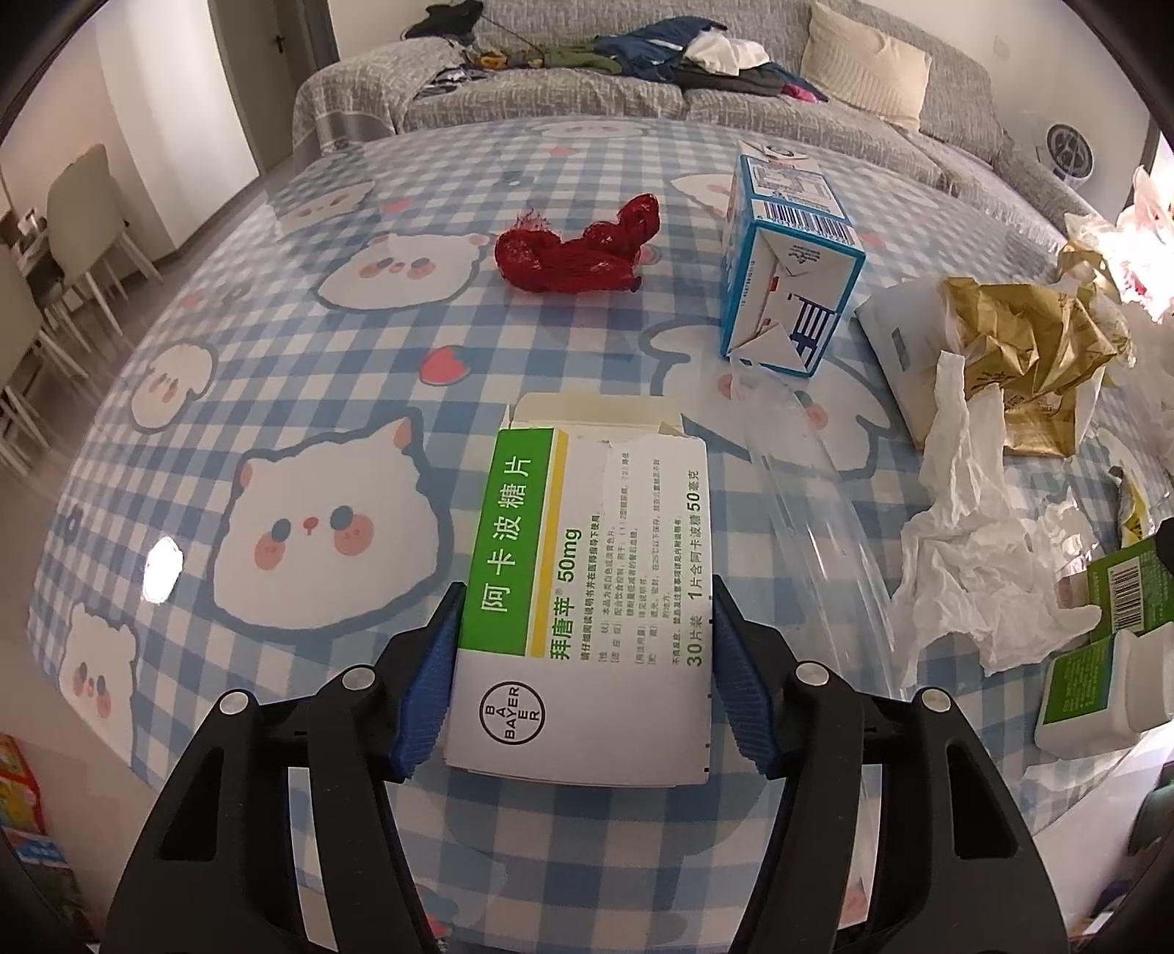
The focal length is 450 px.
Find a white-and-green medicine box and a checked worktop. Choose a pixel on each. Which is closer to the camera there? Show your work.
White-and-green medicine box: at (588, 588), depth: about 10.4 cm
Checked worktop: at (309, 353), depth: about 18.6 cm
Comparison: 10.4 < 18.6
Closer: white-and-green medicine box
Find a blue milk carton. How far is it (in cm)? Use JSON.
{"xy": [789, 265], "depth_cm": 12.9}
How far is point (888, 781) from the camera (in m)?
0.06
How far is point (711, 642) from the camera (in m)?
0.10
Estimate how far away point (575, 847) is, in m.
0.09
